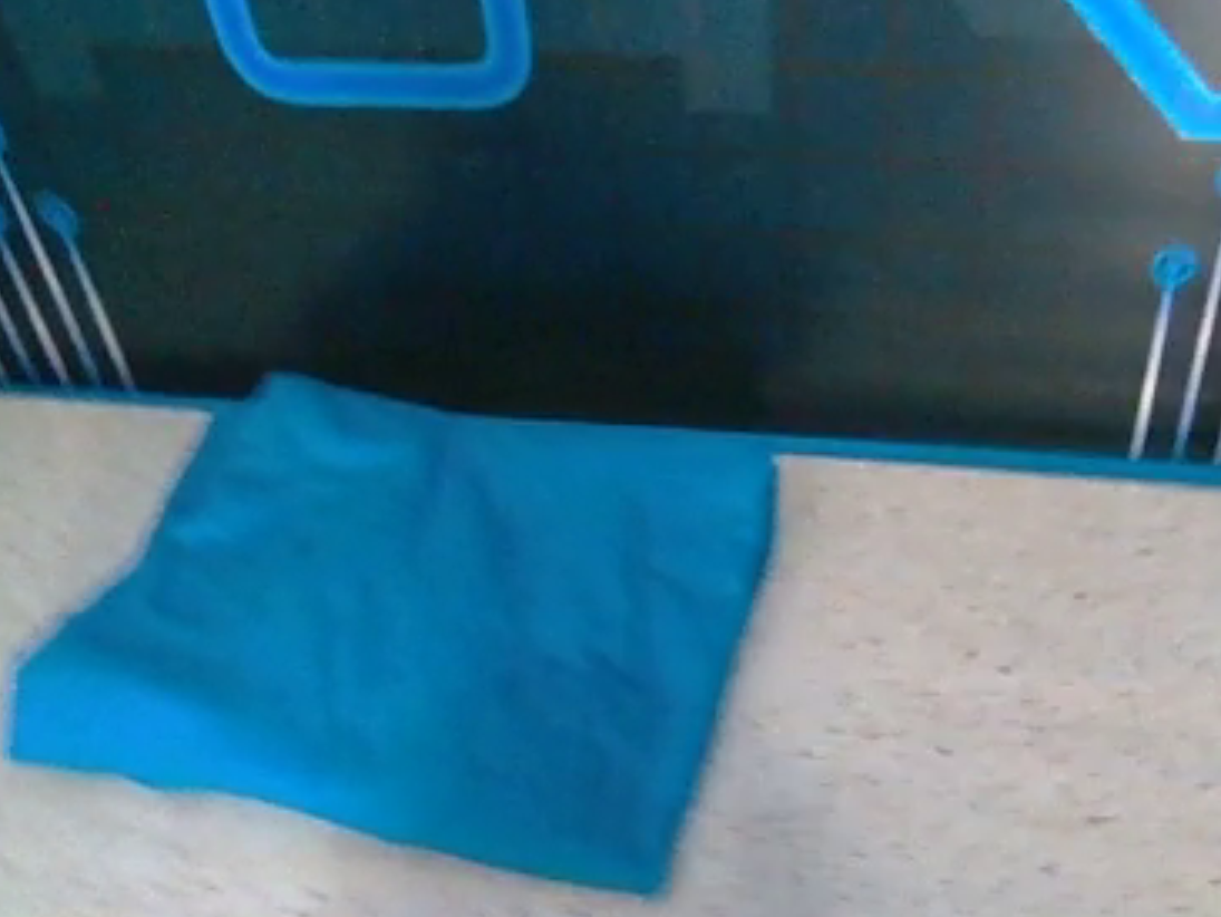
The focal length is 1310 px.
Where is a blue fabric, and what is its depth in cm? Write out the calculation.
Position in the image: (406, 624)
Endpoints: (146, 549), (728, 676)
Apparent size = sqrt((728 - 146)^2 + (676 - 549)^2) = 596 px
Actual size: about 23.2 cm
Distance = focal length * actual size / apparent size = 1310 * 23.2 / 596 = 51.0 cm
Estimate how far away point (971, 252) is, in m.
0.538
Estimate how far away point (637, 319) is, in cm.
59.0
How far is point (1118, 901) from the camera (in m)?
0.423
